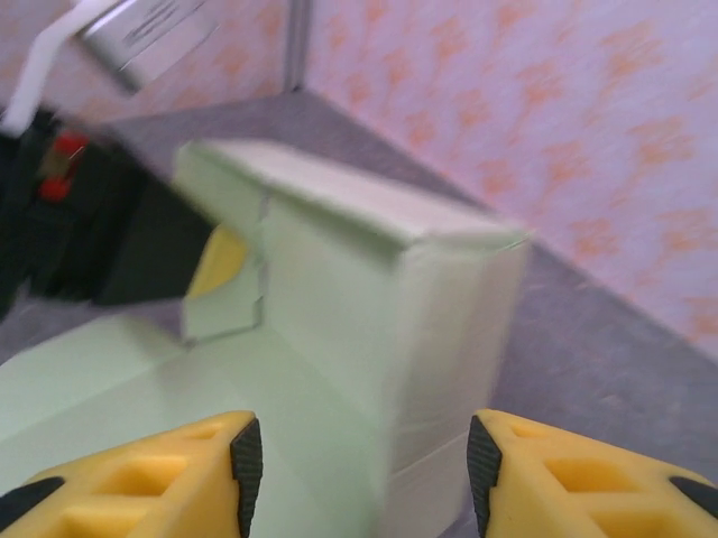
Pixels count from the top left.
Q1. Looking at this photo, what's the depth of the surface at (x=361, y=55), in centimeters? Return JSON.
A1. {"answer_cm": 67.9}

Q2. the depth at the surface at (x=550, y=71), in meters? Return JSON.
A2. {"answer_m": 0.485}

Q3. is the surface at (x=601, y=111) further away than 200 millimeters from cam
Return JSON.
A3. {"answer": true}

